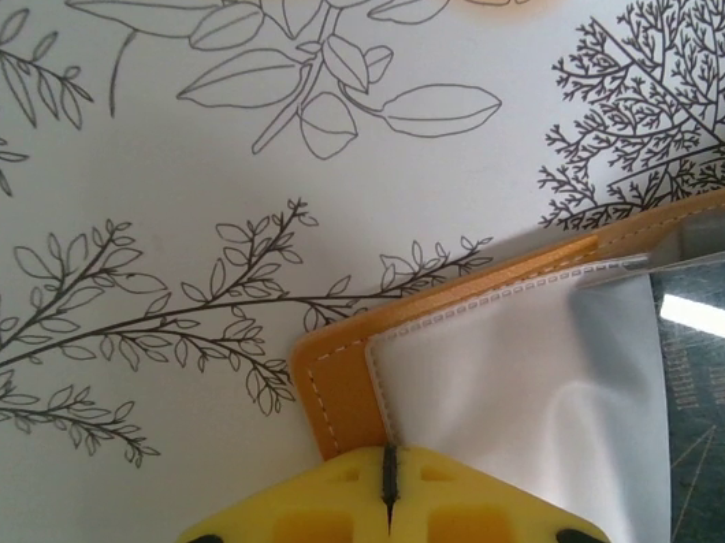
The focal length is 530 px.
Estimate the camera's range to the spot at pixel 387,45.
About 3.2 inches
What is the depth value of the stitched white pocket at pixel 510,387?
About 3.7 inches
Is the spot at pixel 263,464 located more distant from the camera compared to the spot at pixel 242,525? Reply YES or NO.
YES
